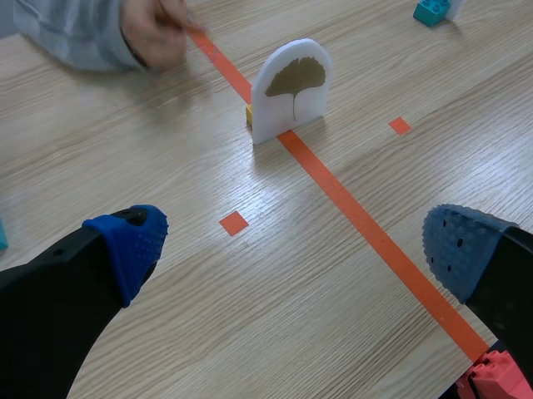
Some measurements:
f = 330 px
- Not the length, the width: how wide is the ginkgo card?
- 3.3 inches.
